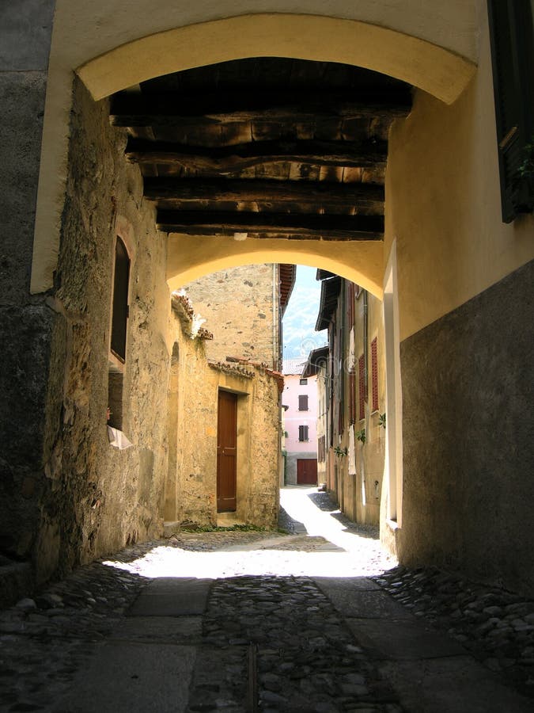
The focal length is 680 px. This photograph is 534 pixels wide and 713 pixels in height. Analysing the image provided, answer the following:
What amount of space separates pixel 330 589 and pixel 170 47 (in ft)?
11.1

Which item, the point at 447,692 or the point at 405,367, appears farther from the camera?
the point at 405,367

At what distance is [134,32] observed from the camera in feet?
12.6

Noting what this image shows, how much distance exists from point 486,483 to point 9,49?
3480 millimetres

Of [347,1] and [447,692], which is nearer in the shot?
[447,692]

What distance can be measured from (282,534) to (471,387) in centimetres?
859

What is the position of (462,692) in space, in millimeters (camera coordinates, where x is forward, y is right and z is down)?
(2262, 648, 1111)

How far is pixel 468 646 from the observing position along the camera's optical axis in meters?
2.82

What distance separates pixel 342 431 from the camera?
18234 millimetres

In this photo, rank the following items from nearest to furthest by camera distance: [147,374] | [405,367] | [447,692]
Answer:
[447,692], [405,367], [147,374]

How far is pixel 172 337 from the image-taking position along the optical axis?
946 centimetres

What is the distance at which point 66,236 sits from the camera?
370 cm

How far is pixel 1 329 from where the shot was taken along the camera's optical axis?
3436 millimetres

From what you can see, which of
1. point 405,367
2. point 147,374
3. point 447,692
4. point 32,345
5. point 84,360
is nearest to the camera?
point 447,692

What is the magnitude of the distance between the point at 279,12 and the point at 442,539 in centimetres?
328

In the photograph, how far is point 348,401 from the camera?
55.1 ft

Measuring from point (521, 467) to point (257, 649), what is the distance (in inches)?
56.2

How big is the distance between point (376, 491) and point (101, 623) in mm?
9470

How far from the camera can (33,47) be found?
3783 millimetres

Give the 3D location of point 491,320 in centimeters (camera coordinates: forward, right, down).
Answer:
(349, 115, -18)

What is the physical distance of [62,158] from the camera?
3.65m

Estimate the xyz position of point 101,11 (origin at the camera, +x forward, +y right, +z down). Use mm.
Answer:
(3859, -936, -1950)
